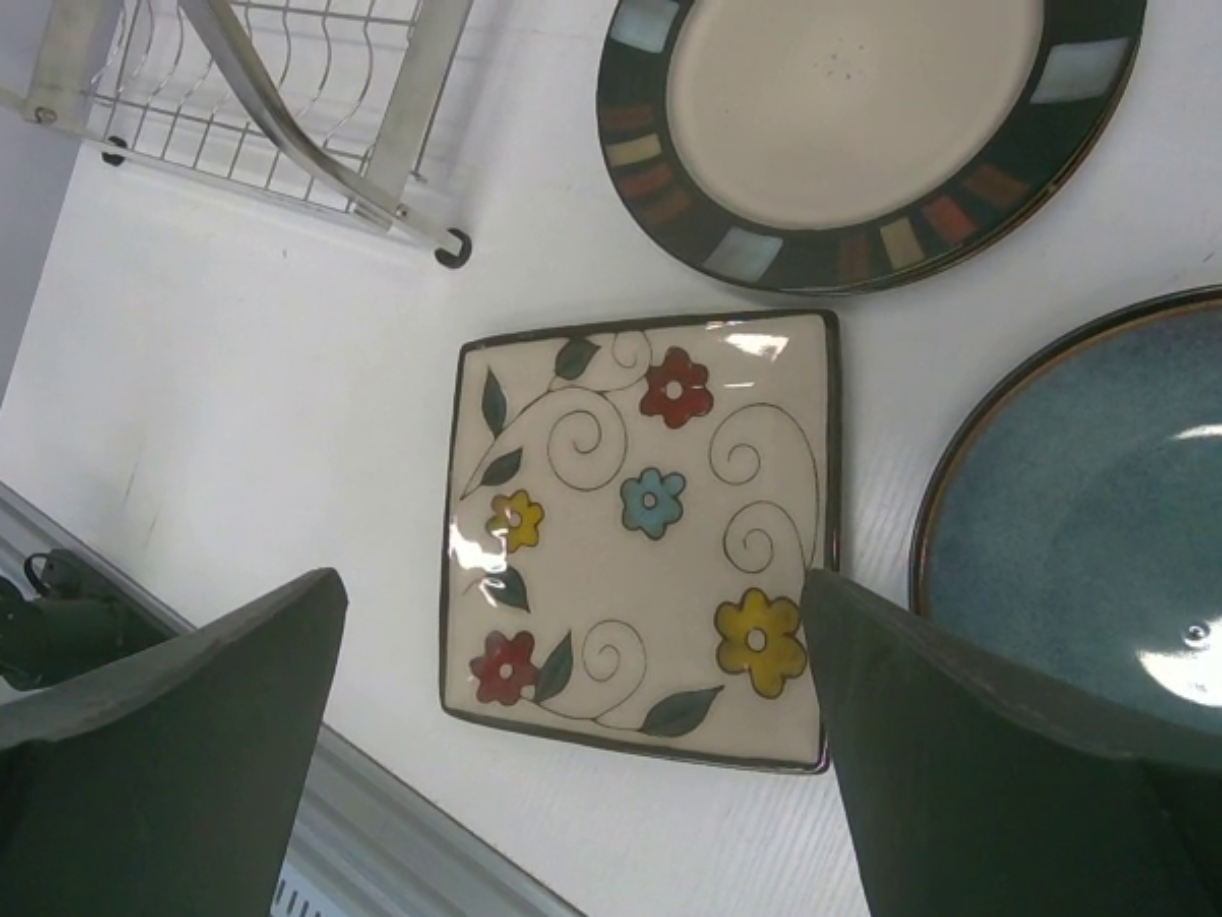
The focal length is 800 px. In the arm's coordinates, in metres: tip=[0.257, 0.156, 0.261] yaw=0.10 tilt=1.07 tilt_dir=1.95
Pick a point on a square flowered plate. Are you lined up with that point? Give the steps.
Square flowered plate: pixel (641, 509)
Going straight down, the gripper lands at: (811, 592)
Offset right in the picture ~ -0.083 m
Offset up in the picture ~ 0.043 m
Picture right, in the arm's axes = (cos(yaw), sin(yaw)) = (cos(0.10), sin(0.10)) = (0.995, 0.100)
Picture up, in the arm's axes = (-sin(yaw), cos(yaw)) = (-0.100, 0.995)
Move = offset right * picture right + offset up * picture up = -0.083 * (0.995, 0.100) + 0.043 * (-0.100, 0.995) = (-0.087, 0.034) m
New position = tip + move = (0.257, 0.156) + (-0.087, 0.034) = (0.170, 0.190) m
Length of the move = sqrt((-0.087)**2 + 0.034**2) = 0.093 m
Lined up (within 0.02 m)? 0.093 >= 0.02, so no
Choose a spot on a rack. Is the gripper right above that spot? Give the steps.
Rack: pixel (253, 102)
Going straight down, the gripper lands at: (811, 592)
Offset right in the picture ~ -0.204 m
Offset up in the picture ~ 0.214 m
Picture right, in the arm's axes = (cos(yaw), sin(yaw)) = (cos(0.10), sin(0.10)) = (0.995, 0.100)
Picture up, in the arm's axes = (-sin(yaw), cos(yaw)) = (-0.100, 0.995)
Move = offset right * picture right + offset up * picture up = -0.204 * (0.995, 0.100) + 0.214 * (-0.100, 0.995) = (-0.224, 0.193) m
New position = tip + move = (0.257, 0.156) + (-0.224, 0.193) = (0.033, 0.349) m
Length of the move = sqrt((-0.224)**2 + 0.193**2) = 0.296 m
Lined up (within 0.02 m)? 0.296 >= 0.02, so no
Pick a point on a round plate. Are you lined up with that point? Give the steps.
Round plate: pixel (836, 147)
Going straight down, the gripper lands at: (811, 592)
Offset right in the picture ~ 0.026 m
Offset up in the picture ~ 0.196 m
Picture right, in the arm's axes = (cos(yaw), sin(yaw)) = (cos(0.10), sin(0.10)) = (0.995, 0.100)
Picture up, in the arm's axes = (-sin(yaw), cos(yaw)) = (-0.100, 0.995)
Move = offset right * picture right + offset up * picture up = 0.026 * (0.995, 0.100) + 0.196 * (-0.100, 0.995) = (0.006, 0.198) m
New position = tip + move = (0.257, 0.156) + (0.006, 0.198) = (0.263, 0.354) m
Length of the move = sqrt(0.006**2 + 0.198**2) = 0.198 m
Lined up (within 0.02 m)? 0.198 >= 0.02, so no
